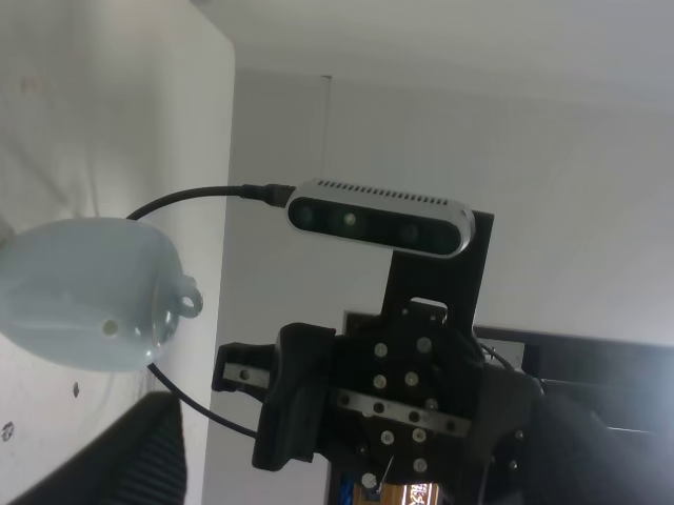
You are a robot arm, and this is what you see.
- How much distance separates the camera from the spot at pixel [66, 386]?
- around 37.3cm
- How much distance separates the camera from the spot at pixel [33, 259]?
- around 28.0cm
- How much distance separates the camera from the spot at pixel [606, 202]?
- around 91.1cm
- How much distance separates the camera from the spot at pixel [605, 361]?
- around 95.6cm
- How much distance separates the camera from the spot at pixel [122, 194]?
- around 43.5cm
